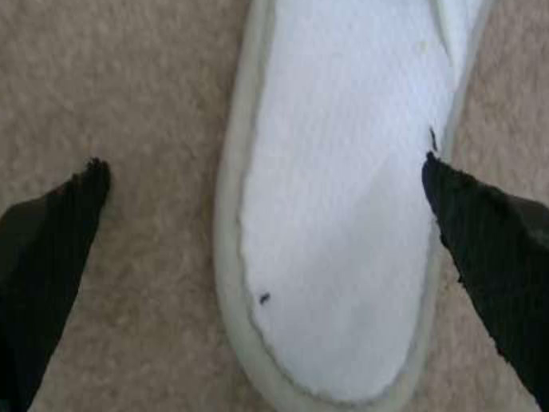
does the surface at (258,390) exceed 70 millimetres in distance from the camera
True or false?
True.
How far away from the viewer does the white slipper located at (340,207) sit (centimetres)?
15.0 centimetres.
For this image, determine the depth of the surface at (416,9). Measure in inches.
6.2 inches.
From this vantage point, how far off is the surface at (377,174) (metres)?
0.154 metres.
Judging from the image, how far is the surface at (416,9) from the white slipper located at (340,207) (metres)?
0.067 metres.
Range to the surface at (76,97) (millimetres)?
118 millimetres.
